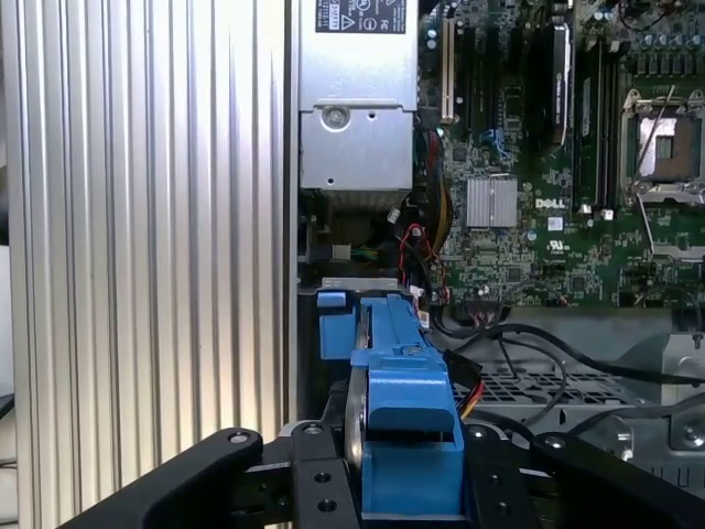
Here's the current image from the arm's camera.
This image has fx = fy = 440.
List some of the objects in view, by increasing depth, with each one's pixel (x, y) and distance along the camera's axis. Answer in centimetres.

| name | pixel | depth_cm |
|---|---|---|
| silver power supply | [358, 58] | 24.2 |
| black cable | [654, 411] | 27.6 |
| black cable | [506, 423] | 31.4 |
| black cable | [425, 273] | 33.3 |
| green computer motherboard | [615, 215] | 37.7 |
| black cable | [436, 312] | 39.9 |
| corrugated metal panel | [145, 142] | 40.7 |

